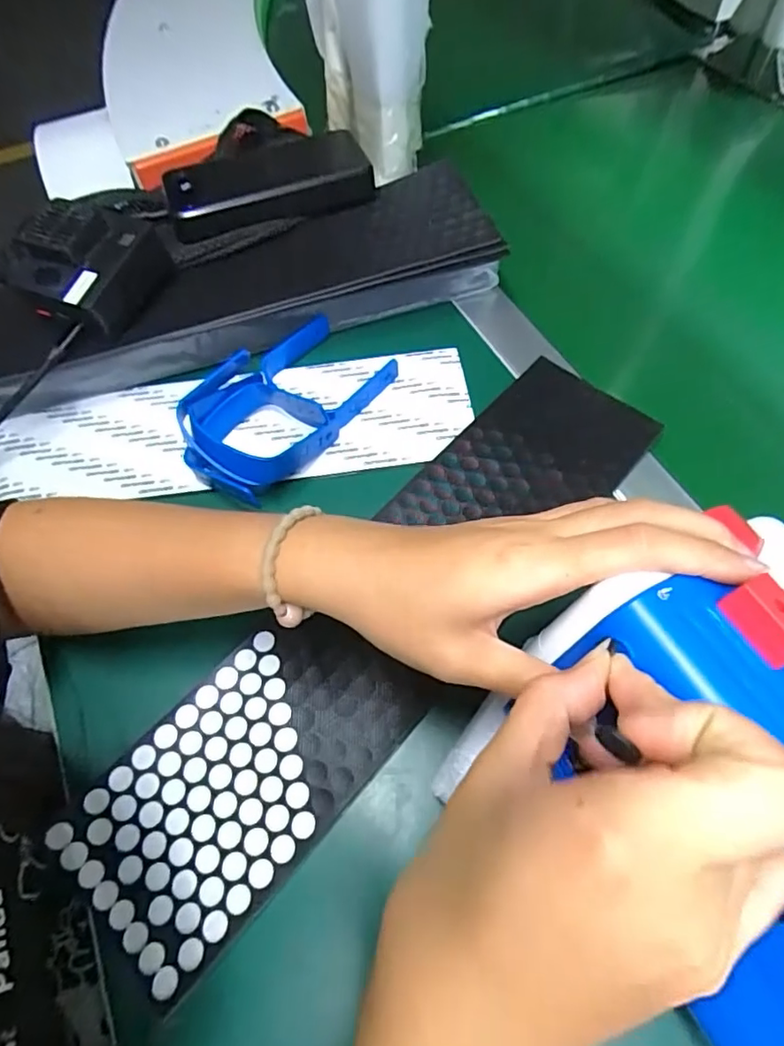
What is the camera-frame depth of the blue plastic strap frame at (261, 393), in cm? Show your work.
Edges: (229, 495), (393, 359)
Real size parallel to the image plane ≈ 14.3 cm
Apparent size = sqrt((393 - 229)^2 + (495 - 359)^2) = 213 px
Focal length ≈ 570 px
Distance from the camera = focal length * real size / apparent size = 570 * 14.3 / 213 = 38.3 cm
